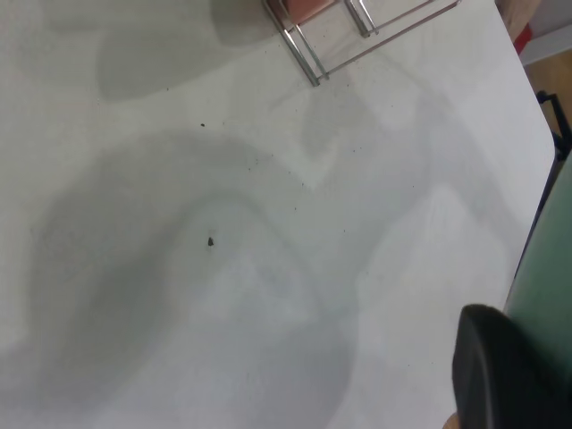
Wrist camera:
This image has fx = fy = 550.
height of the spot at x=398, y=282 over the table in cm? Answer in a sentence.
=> Its height is 0.0 centimetres.
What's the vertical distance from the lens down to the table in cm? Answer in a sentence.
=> The camera is at 23.9 centimetres.
